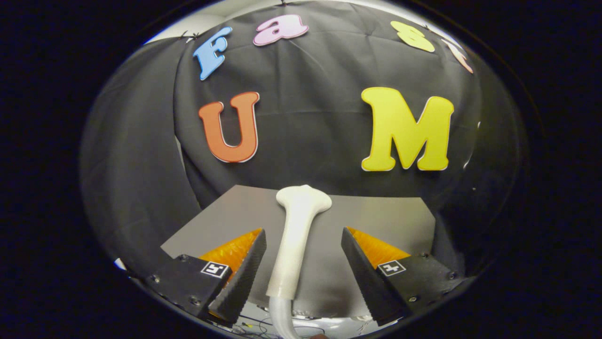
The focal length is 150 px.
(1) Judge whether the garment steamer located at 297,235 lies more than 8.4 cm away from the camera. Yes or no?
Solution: yes
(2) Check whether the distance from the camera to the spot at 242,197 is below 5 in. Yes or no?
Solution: no
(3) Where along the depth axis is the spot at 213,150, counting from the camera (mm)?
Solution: Somewhere near 547 mm.
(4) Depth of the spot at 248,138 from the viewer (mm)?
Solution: 502 mm from the camera.
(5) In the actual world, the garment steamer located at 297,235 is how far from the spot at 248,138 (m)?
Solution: 0.442 m or so.
